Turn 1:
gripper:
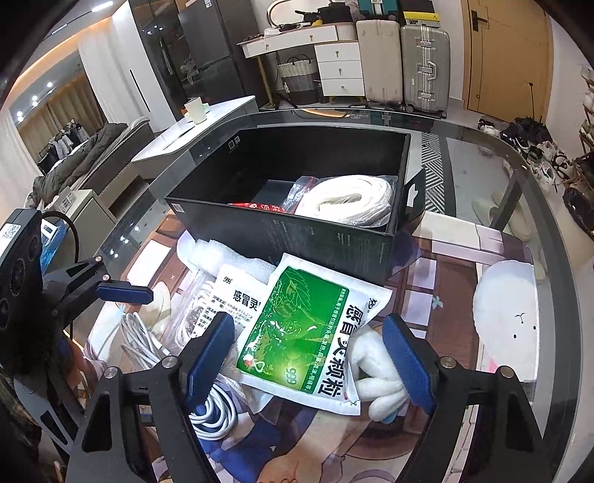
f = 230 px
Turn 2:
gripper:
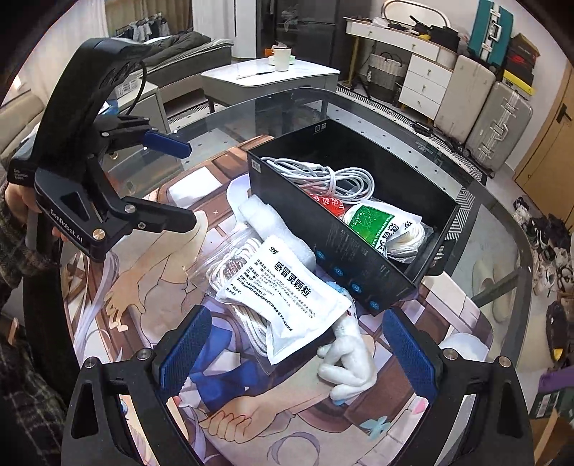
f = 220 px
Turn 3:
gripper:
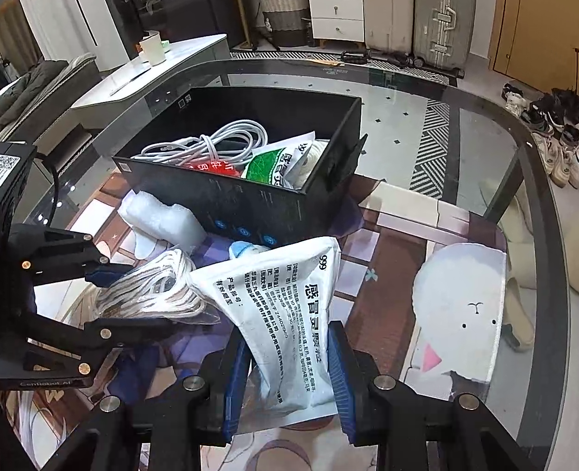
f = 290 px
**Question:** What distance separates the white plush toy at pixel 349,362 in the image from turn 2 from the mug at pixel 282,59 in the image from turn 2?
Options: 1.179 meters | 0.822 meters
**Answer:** 1.179 meters

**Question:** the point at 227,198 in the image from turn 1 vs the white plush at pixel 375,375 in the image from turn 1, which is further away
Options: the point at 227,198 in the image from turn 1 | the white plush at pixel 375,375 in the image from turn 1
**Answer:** the point at 227,198 in the image from turn 1

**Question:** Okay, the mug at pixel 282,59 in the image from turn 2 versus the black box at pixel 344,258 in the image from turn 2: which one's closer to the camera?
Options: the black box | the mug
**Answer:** the black box

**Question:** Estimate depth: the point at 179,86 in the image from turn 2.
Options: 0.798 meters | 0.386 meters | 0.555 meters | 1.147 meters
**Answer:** 1.147 meters

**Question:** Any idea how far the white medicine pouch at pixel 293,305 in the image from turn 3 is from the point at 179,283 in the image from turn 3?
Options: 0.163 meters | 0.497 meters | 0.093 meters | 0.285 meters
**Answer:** 0.093 meters

